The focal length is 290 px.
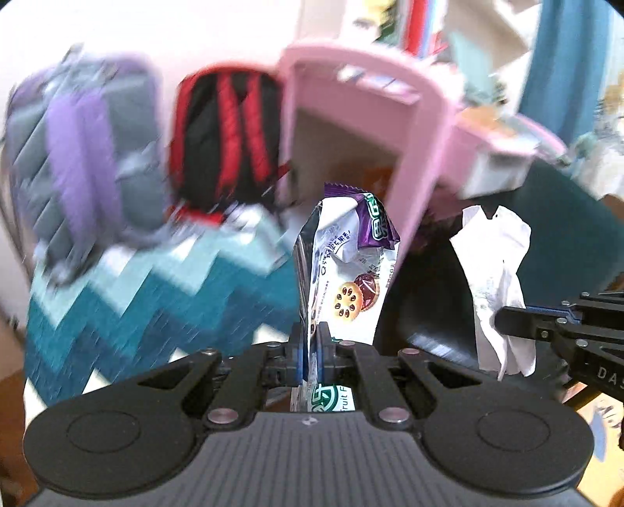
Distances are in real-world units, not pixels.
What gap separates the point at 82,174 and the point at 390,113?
527mm

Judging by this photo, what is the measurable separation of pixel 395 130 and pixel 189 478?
497 mm

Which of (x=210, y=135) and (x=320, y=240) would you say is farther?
(x=210, y=135)

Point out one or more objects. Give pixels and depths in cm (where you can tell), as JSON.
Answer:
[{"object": "teal zigzag blanket", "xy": [137, 308], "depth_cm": 44.5}, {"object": "tissue", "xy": [497, 281]}]

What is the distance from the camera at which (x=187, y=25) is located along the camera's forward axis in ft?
1.498

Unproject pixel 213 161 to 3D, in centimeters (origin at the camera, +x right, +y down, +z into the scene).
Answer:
(-21.5, -21.9, 60.9)

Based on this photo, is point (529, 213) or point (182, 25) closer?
point (529, 213)

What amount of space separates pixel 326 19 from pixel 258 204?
496 millimetres

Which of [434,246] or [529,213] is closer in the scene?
[529,213]

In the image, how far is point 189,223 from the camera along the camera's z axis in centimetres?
62.4

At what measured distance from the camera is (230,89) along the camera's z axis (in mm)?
565

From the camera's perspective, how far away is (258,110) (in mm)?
618

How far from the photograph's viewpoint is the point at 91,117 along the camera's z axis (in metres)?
0.329

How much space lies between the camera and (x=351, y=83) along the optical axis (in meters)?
0.495

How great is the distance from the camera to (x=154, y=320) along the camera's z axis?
437 millimetres

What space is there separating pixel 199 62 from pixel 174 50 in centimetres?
7.2

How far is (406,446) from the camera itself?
4.5 cm

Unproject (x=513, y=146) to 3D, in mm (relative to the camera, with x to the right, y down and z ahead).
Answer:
(316, -174, 346)
